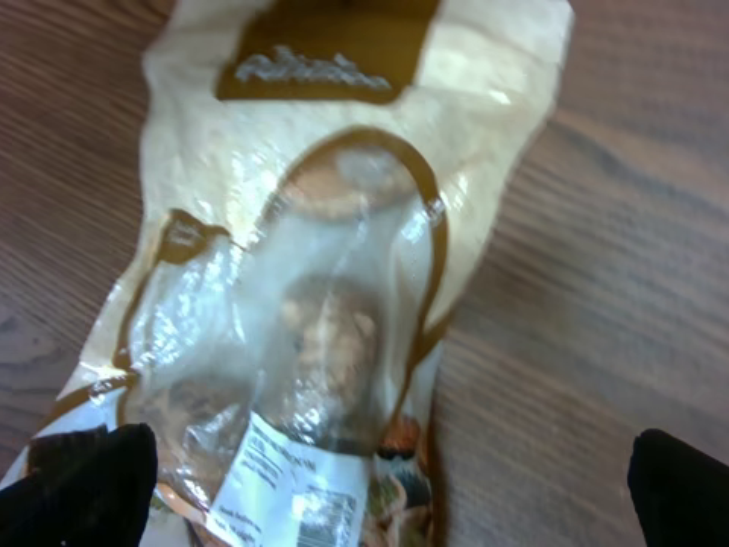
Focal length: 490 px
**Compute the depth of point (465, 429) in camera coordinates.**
Approx. 164 mm.

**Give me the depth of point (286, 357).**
Approx. 159 mm.

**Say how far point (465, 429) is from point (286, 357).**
Approx. 64 mm.

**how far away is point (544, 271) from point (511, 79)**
Approx. 63 mm.

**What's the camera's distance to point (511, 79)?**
Approx. 154 mm.

